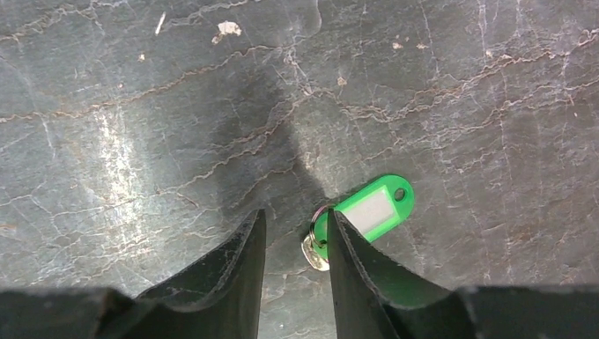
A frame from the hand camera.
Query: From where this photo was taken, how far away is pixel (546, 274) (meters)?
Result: Approximately 0.190 meters.
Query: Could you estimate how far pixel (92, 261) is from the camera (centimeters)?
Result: Approximately 14.7 centimeters.
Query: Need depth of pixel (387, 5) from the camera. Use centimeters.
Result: Approximately 14.4 centimeters.
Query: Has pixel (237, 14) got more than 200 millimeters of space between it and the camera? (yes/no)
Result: No.
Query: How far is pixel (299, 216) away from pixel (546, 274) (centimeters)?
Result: Approximately 13.4 centimeters.
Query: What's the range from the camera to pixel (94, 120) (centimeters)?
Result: Approximately 13.5 centimeters.
